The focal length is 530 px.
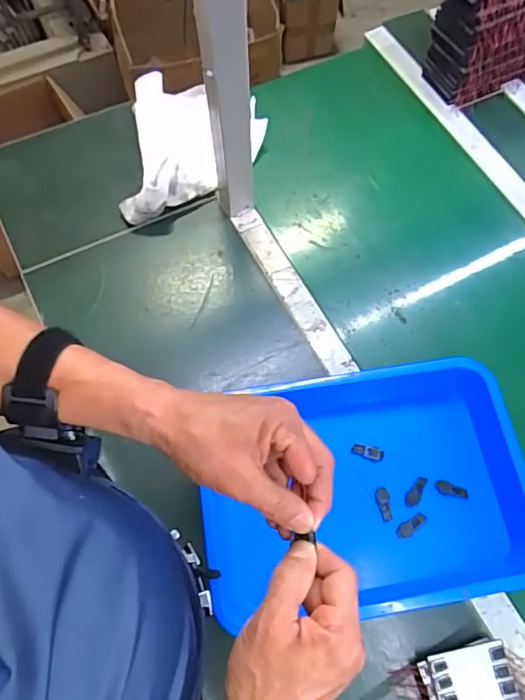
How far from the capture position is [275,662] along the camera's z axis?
30.9 centimetres

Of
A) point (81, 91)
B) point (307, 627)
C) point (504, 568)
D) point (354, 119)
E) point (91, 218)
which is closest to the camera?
point (307, 627)

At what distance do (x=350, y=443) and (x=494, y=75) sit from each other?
2.248 feet

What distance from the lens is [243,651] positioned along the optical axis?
318 mm

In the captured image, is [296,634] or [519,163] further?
[519,163]

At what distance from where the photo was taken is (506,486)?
1.949ft

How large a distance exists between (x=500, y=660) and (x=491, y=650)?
11mm

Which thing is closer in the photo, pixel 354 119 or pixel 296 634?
pixel 296 634

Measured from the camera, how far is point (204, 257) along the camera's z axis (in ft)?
2.483

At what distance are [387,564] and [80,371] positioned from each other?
41.3 cm

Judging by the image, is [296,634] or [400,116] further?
[400,116]

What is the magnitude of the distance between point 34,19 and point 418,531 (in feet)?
5.594

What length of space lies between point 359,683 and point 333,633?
284 mm

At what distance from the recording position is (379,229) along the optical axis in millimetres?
779

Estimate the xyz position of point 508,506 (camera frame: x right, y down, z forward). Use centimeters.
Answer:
(28.4, 18.1, 58.6)

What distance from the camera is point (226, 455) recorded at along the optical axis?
0.344m

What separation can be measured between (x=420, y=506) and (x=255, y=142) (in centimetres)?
57.9

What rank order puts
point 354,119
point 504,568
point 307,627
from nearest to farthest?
point 307,627 → point 504,568 → point 354,119

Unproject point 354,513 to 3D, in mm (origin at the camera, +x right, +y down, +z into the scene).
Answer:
(107, 191, 602)

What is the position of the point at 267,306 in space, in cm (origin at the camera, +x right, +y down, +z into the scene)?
(0.8, -5.9, 74.0)

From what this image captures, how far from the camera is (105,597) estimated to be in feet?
0.988

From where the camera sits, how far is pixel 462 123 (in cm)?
88.6

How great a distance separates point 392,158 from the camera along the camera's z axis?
0.843 metres
